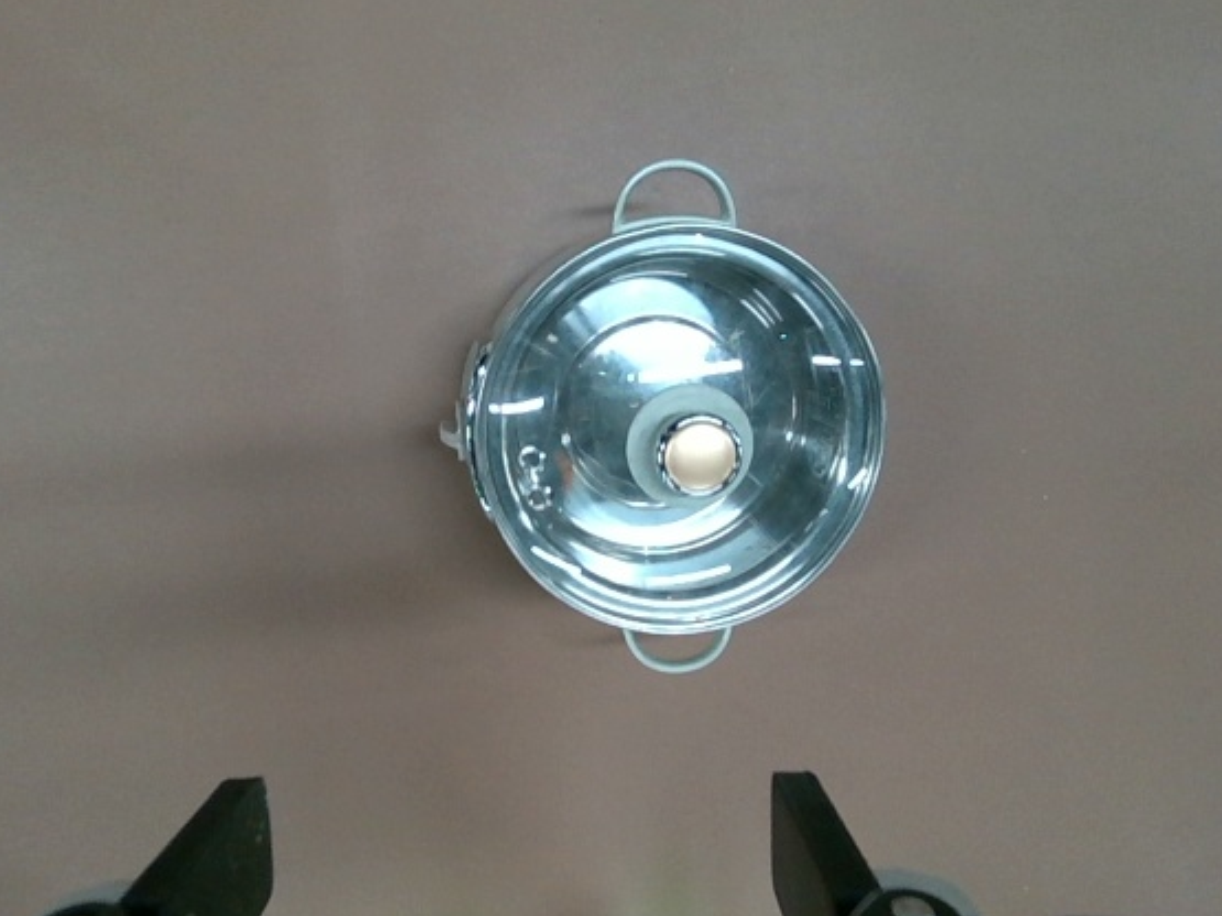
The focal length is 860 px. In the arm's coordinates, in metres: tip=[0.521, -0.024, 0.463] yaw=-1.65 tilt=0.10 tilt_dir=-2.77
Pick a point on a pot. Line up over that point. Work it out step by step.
Pot: at (668, 432)
Spot straight below the gripper: (528, 457)
Error right in the picture ≈ 0.074 m
Error up in the picture ≈ 0.025 m
Picture right, in the arm's axes = (cos(yaw), sin(yaw)) = (cos(-1.65), sin(-1.65)) = (-0.079, -0.997)
Picture up, in the arm's axes = (-sin(yaw), cos(yaw)) = (0.997, -0.079)
Move = error right × picture right + error up × picture up = 0.074 × (-0.079, -0.997) + 0.025 × (0.997, -0.079) = (0.019, -0.076) m
New position = tip + move = (0.521, -0.024) + (0.019, -0.076) = (0.540, -0.100) m
Distance to move = √(0.019² + (-0.076)²) = 0.078 m
Lined up before moving (within 0.02 m)? 0.078 ≥ 0.02, so no
